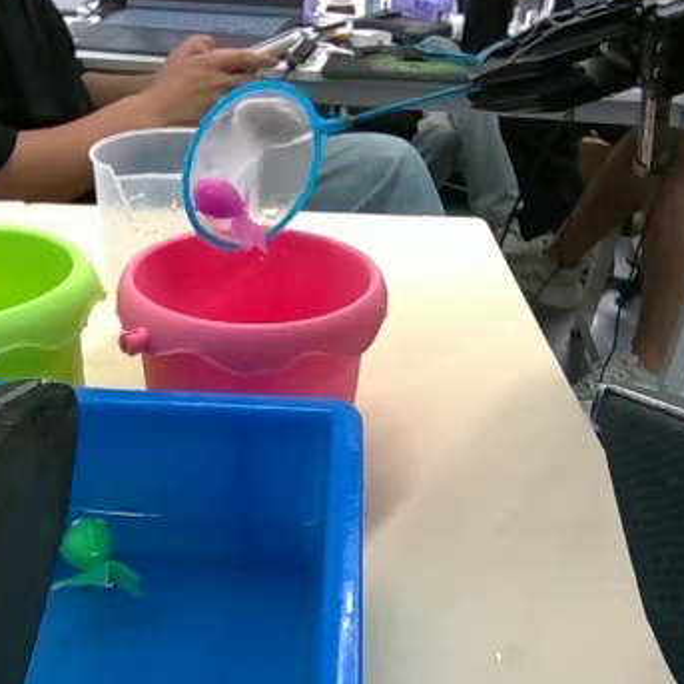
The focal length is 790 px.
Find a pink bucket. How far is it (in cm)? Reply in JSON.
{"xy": [316, 290], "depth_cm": 36.2}
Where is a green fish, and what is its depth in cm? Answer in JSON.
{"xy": [88, 543], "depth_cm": 28.0}
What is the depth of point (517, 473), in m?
0.37
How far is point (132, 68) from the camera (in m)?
1.17
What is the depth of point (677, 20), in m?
0.29
